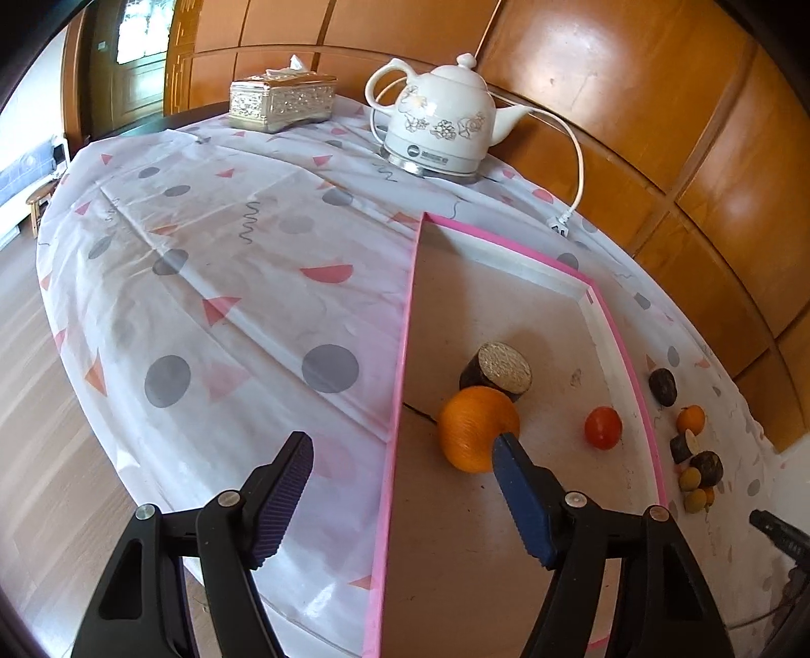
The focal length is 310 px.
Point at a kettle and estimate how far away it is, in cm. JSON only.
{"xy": [445, 119], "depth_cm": 30.6}
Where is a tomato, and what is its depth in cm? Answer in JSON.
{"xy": [603, 423], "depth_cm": 16.6}
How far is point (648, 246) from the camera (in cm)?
37.6
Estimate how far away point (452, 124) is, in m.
0.31
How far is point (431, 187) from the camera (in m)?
0.33
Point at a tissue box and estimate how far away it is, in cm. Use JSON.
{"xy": [271, 101], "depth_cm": 32.8}
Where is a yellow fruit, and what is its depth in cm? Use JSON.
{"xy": [476, 414], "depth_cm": 12.9}
